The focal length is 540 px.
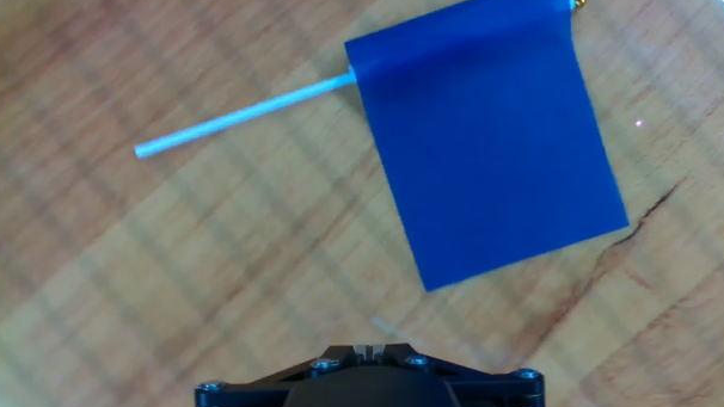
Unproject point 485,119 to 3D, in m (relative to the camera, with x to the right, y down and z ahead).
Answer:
(0.080, -0.054, 0.348)

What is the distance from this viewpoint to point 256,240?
352 millimetres

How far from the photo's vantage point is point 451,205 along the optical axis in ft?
1.147

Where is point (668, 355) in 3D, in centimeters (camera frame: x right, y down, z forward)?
(20.1, 10.0, 35.0)

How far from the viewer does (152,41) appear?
0.351m

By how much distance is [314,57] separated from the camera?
35.0cm

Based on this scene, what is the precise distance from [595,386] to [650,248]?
3.82 inches

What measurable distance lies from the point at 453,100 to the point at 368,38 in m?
0.066

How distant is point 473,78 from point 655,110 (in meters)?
0.120

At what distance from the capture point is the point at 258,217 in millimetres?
351

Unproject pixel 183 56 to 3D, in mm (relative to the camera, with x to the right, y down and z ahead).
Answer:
(-114, -94, 351)

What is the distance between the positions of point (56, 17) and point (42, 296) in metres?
0.179

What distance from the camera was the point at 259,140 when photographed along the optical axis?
35.1 centimetres

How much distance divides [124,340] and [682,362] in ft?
1.197

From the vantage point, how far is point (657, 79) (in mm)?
348

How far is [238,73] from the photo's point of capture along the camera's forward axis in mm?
351

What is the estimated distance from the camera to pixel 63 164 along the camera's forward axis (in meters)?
0.352

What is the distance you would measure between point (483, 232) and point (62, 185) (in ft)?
0.894
